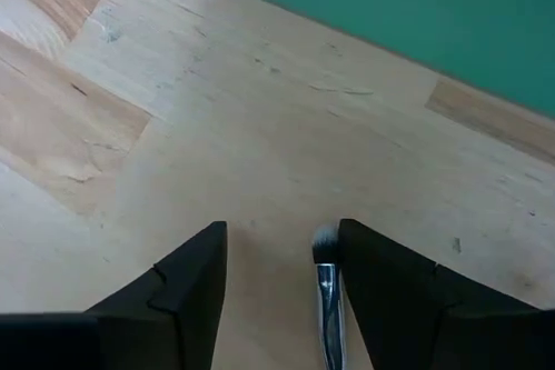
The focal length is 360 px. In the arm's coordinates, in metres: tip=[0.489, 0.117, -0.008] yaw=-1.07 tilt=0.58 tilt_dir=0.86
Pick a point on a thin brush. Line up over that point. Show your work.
Thin brush: at (326, 246)
Going straight down, the gripper lands at: (292, 238)
Offset right in the picture ≈ 0.010 m
Offset up in the picture ≈ -0.002 m
Picture right, in the arm's axes = (cos(yaw), sin(yaw)) = (cos(-1.07), sin(-1.07)) = (0.480, -0.877)
Picture up, in the arm's axes = (-sin(yaw), cos(yaw)) = (0.877, 0.480)
Move = offset right × picture right + offset up × picture up = 0.010 × (0.480, -0.877) + (-0.002) × (0.877, 0.480) = (0.003, -0.010) m
Target = tip + move = (0.489, 0.117) + (0.003, -0.010) = (0.492, 0.107) m
Distance to move = √(0.003² + (-0.010)²) = 0.010 m
Already lined up (within 0.02 m)? 0.010 < 0.02, so yes
